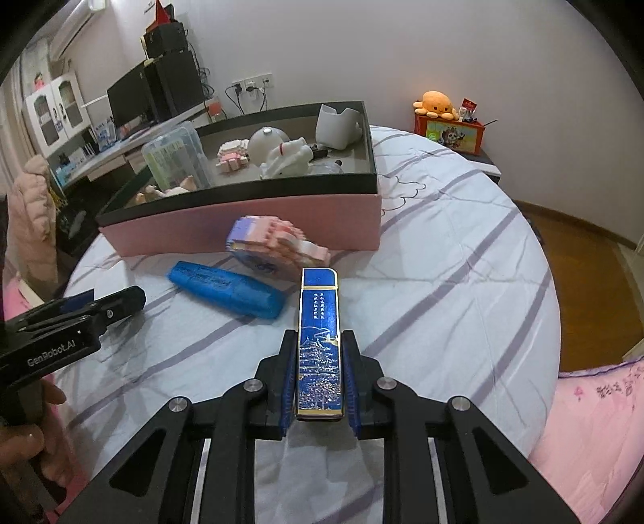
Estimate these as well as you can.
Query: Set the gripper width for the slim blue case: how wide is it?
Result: 0.018m
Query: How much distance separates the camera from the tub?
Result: 0.211m
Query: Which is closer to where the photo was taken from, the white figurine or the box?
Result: The box
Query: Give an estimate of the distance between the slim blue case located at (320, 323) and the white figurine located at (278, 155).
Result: 0.158m
